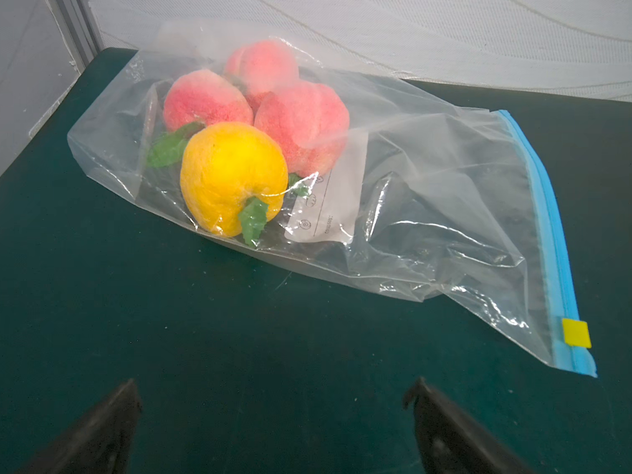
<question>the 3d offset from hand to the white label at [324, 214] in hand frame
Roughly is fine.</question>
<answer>right 4 cm, up 1 cm, forward 14 cm</answer>
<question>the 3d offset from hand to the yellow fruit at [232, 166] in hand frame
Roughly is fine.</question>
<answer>left 3 cm, up 5 cm, forward 11 cm</answer>
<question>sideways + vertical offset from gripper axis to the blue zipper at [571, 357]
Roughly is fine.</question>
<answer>right 15 cm, down 3 cm</answer>
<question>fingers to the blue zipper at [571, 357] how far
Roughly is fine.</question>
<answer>16 cm</answer>
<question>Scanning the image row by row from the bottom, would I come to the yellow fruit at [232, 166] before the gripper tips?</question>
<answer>no</answer>
